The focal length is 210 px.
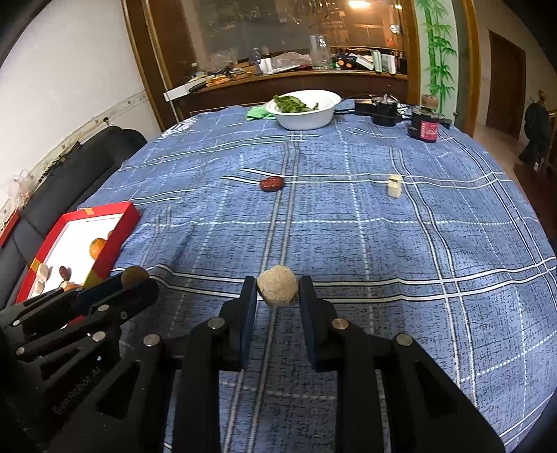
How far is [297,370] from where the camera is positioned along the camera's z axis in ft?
0.364

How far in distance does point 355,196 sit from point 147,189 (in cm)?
32.5

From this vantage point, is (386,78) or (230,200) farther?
(386,78)

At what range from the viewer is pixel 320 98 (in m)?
0.368

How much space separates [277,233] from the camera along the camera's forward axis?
7.72 inches

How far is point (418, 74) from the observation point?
429 millimetres

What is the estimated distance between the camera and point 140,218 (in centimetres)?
26.1

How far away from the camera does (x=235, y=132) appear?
16.26 inches

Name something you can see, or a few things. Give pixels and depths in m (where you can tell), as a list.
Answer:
- pale beige lumpy ball (277, 289): 0.111 m
- dark sofa (70, 181)

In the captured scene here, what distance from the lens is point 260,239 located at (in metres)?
0.194

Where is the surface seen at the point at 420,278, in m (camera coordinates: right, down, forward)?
(0.111, 0.037, 0.135)

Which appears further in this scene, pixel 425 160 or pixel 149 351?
pixel 425 160

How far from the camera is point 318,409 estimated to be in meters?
0.090

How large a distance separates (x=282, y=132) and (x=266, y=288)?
31.7cm

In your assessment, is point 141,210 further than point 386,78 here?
No

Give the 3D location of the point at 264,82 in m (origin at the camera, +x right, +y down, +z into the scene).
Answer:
(-0.042, -0.541, 0.650)

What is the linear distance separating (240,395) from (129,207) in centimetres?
26.1

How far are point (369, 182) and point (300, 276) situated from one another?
0.463 ft
